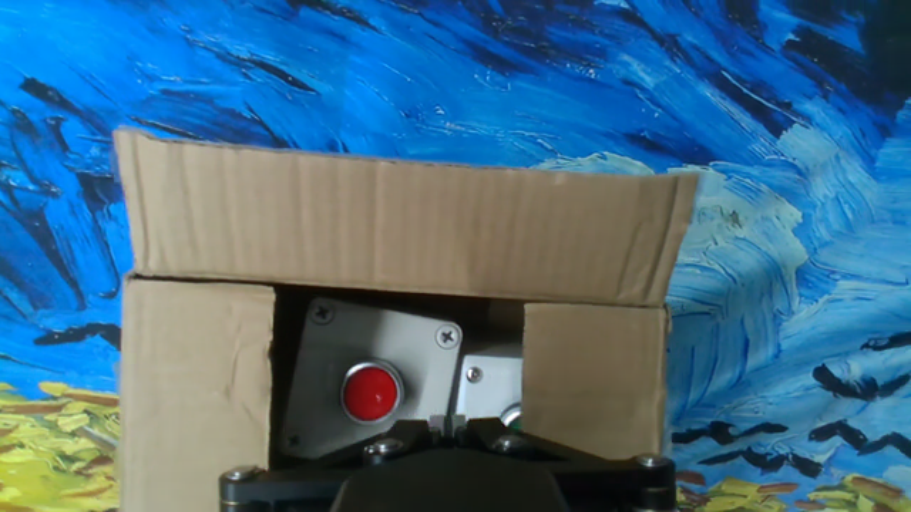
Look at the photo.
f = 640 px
Q1. Should the camera pan left to bring the box at x=258, y=221 to the centre of the shot?
A1. yes

Q2. Would a gripper nudging the box at x=258, y=221 straight to the image's vertical midline push it right or left?
A2. right

